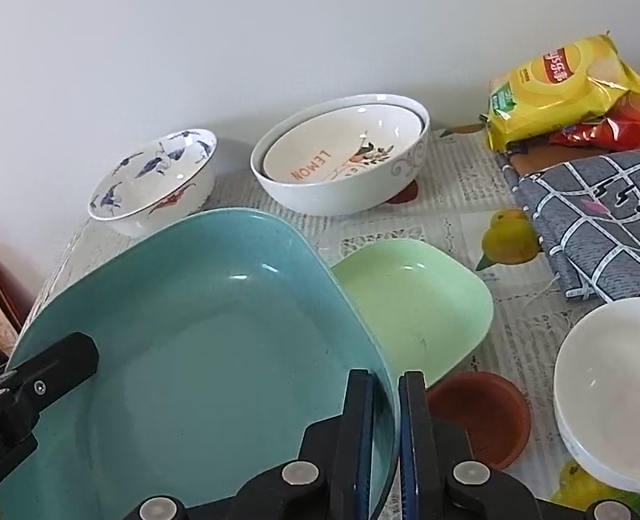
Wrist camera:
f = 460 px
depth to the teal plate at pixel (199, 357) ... 6 inches.
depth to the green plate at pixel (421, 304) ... 14 inches.
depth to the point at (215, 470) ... 5 inches.
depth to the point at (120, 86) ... 22 inches.
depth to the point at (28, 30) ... 20 inches.
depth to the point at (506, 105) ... 17 inches.
